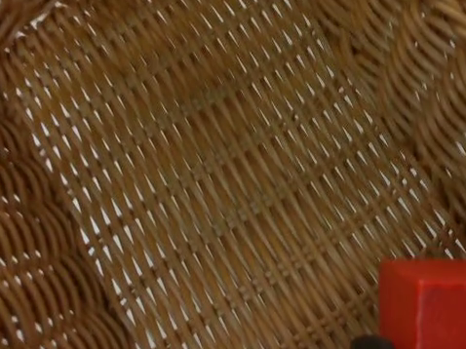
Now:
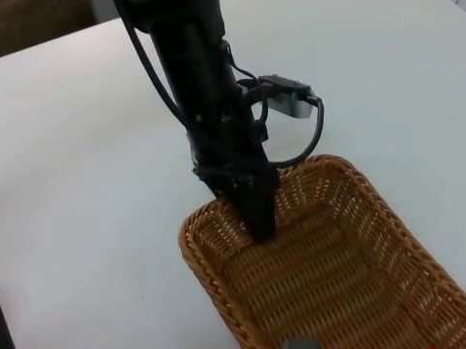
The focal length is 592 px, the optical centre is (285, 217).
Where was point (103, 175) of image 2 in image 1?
out of view
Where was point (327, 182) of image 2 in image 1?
out of view
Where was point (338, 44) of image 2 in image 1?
out of view
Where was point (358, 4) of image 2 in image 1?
out of view
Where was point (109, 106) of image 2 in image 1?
out of view
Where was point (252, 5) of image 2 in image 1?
out of view
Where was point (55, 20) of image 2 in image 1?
out of view
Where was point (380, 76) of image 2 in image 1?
out of view
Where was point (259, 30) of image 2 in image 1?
out of view
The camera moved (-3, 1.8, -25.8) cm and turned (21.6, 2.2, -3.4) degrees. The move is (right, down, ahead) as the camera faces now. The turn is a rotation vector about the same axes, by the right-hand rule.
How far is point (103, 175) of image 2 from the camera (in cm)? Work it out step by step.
In image 1: out of view, so can't triangulate
Estimated depth ≈ 66.2 cm
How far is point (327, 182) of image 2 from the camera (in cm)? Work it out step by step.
In image 1: out of view, so can't triangulate
Estimated depth ≈ 60.8 cm
